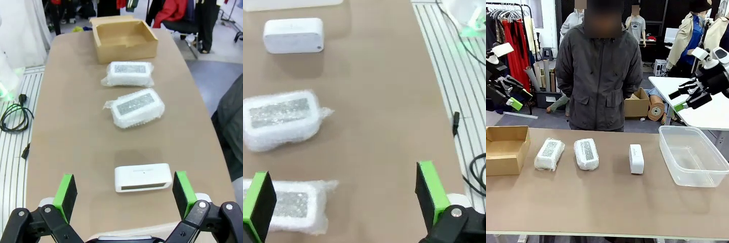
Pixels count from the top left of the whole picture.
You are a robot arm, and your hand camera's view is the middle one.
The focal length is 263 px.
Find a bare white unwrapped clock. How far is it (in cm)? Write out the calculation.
Location: (293, 36)
Edges: (263, 35), (323, 35)
Span in the image = 323 - 263 = 60 px
Actual span ≈ 13.4 cm
Depth = focal length · actual span / span in the image = 263 · 13.4 / 60 = 58.7 cm
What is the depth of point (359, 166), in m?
0.47
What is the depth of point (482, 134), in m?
0.64
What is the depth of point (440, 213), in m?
0.10
